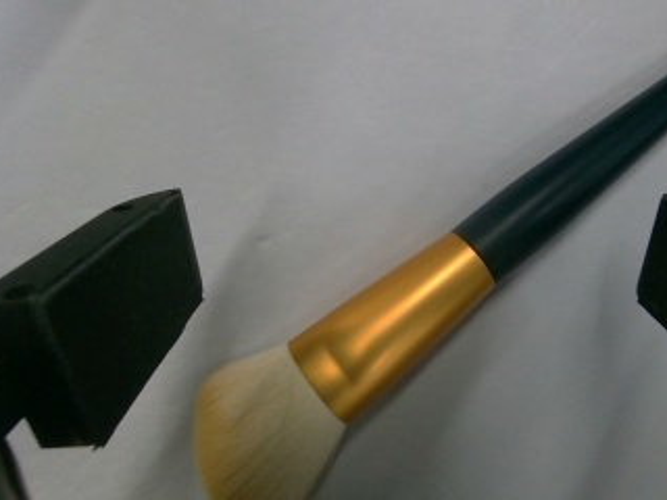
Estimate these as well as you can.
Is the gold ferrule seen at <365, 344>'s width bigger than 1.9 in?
no

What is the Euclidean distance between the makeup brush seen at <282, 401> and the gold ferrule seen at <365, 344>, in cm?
2.1 cm

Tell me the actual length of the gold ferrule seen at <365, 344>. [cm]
4.6 cm

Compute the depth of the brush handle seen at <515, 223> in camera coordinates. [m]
0.106 m

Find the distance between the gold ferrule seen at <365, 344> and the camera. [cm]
10.0 cm

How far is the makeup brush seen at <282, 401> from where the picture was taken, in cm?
9.5 cm

